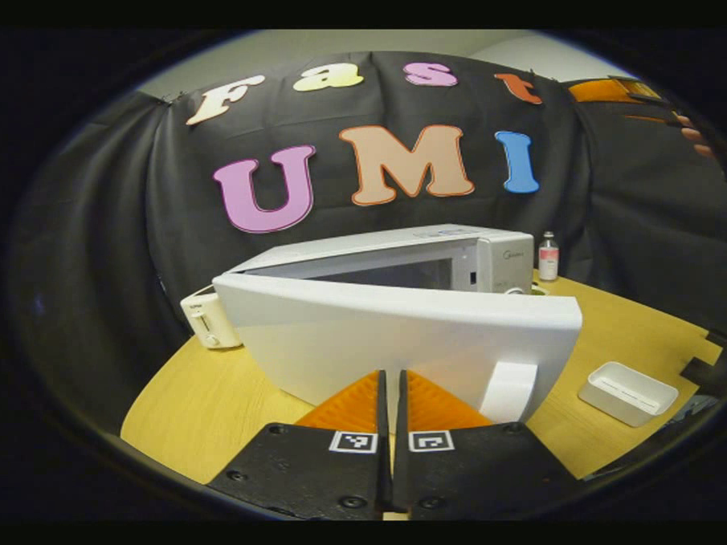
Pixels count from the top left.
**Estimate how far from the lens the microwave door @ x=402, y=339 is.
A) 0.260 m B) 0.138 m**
B

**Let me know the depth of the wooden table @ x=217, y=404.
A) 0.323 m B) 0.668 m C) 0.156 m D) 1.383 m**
A

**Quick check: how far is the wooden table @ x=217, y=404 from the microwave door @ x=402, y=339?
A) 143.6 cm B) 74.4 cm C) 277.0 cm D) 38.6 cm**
D

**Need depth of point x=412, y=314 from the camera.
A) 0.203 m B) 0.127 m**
B

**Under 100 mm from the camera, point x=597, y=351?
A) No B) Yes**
A

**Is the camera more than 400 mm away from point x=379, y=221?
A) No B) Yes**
B

